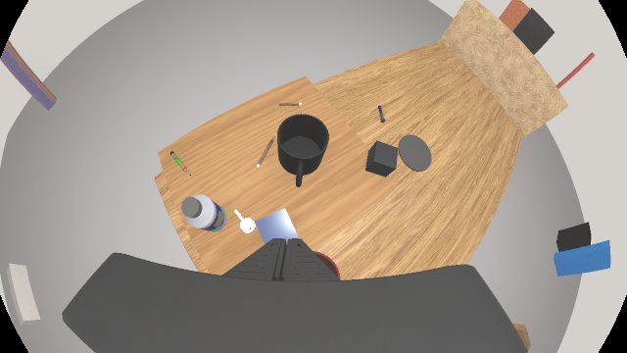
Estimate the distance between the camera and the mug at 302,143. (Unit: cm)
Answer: 43.6
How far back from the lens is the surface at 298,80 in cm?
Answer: 50.3
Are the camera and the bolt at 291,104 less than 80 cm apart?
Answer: yes
